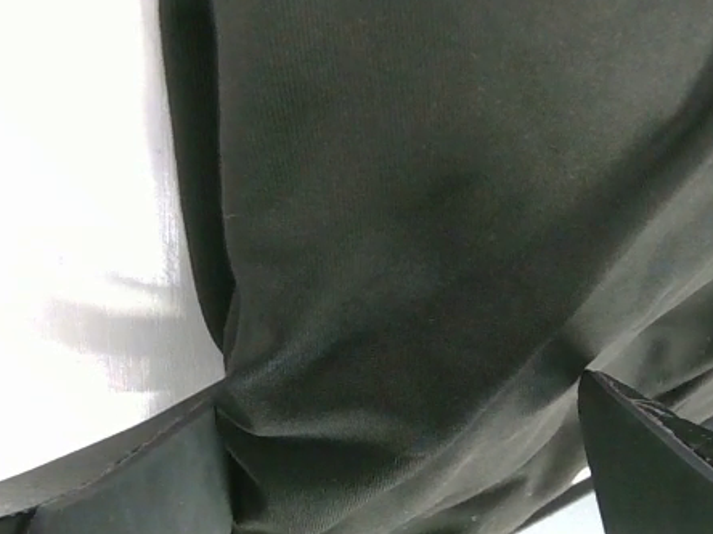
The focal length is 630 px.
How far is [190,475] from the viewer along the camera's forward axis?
0.11m

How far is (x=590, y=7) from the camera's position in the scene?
0.11 meters

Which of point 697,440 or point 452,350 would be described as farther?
point 452,350

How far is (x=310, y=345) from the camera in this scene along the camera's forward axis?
0.11 m

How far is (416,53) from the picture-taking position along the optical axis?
0.319ft

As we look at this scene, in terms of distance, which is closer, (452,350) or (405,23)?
(405,23)

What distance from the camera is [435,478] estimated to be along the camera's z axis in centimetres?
13.5

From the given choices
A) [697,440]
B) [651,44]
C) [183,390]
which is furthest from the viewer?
[183,390]

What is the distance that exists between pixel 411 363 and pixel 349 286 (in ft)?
0.07

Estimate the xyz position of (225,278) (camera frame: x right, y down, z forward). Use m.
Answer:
(-0.024, 0.002, 0.119)

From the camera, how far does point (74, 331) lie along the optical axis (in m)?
0.11

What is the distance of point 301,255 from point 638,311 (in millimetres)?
84

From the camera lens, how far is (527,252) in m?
0.12

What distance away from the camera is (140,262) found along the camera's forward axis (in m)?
0.11

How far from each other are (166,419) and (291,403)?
2.2 cm

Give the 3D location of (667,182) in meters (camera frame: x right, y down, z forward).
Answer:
(0.064, -0.018, 0.125)

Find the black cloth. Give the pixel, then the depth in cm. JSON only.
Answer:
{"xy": [514, 206], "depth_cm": 11.7}

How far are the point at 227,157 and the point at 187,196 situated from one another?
1.2cm
